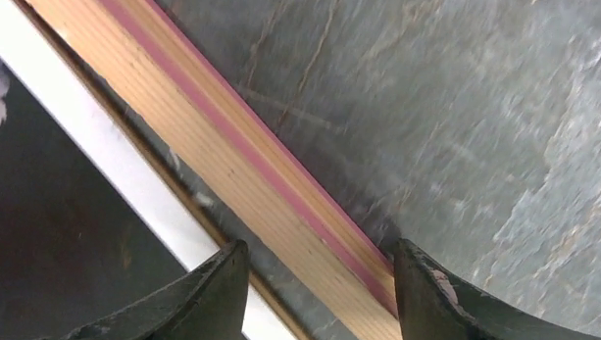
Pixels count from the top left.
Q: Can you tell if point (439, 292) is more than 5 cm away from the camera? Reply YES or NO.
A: YES.
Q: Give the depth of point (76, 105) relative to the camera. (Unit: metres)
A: Roughly 0.145 m from the viewpoint.
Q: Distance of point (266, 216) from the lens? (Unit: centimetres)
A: It's roughly 14.4 cm from the lens.
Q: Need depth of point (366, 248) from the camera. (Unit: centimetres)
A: I'd say 14.7 cm.
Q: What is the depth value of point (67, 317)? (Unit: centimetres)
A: 17.3 cm or so.
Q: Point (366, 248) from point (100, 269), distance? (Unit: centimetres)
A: I get 10.2 cm.
